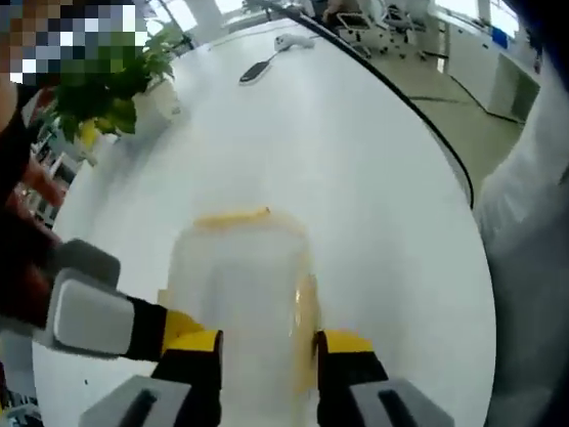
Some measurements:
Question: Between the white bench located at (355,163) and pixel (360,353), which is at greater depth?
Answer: white bench located at (355,163)

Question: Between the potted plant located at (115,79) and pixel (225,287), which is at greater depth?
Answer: potted plant located at (115,79)

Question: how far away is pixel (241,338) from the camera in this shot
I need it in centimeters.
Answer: 17.6

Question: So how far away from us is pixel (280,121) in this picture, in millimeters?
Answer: 323

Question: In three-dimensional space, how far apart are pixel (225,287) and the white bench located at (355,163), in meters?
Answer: 0.204

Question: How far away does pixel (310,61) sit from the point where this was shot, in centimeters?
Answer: 44.2

